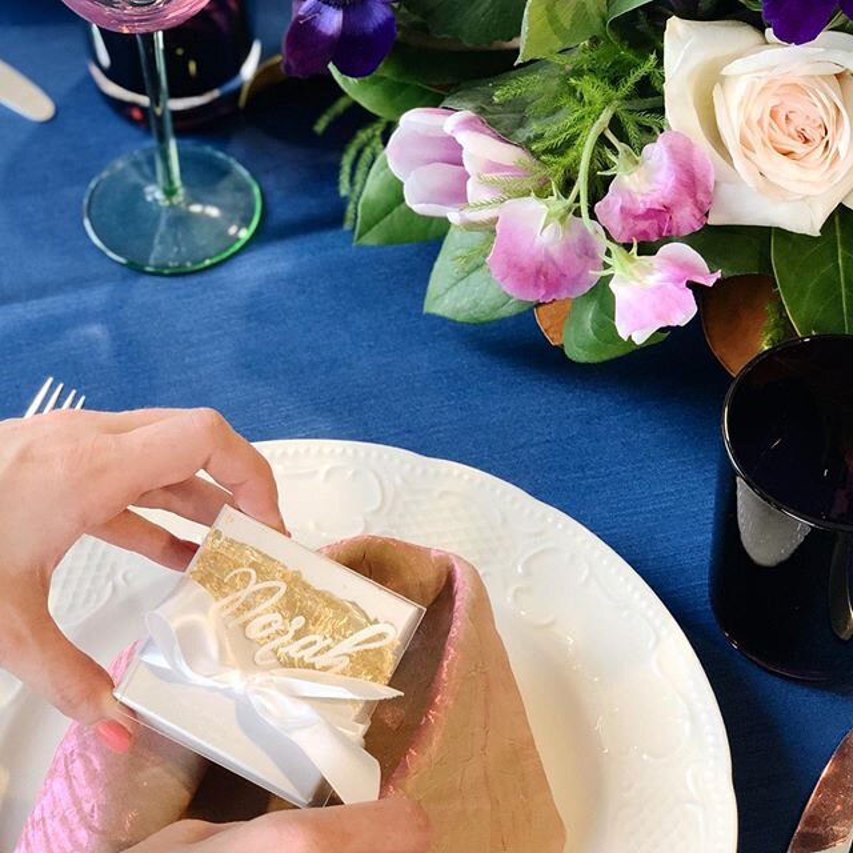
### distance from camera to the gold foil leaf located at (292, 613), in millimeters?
About 631 millimeters from the camera.

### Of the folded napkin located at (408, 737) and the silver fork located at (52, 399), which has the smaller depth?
Pretty sure it's the folded napkin.

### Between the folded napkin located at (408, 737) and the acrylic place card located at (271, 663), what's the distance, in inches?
About 2.4 inches.

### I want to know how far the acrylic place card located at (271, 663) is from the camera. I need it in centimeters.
Estimated at 62.2 centimeters.

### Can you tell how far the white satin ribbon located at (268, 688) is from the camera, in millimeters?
611 millimeters, roughly.

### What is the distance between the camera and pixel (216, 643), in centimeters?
61.8 centimeters from the camera.

